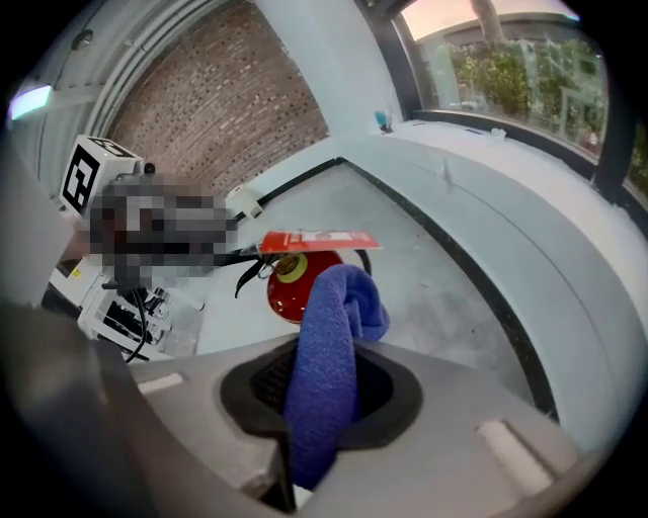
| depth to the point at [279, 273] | 203 millimetres. |
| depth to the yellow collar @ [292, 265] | 197 millimetres. |
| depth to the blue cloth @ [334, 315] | 83 millimetres. |
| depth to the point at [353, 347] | 76 millimetres. |
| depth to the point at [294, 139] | 1493 millimetres. |
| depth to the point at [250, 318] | 765 millimetres. |
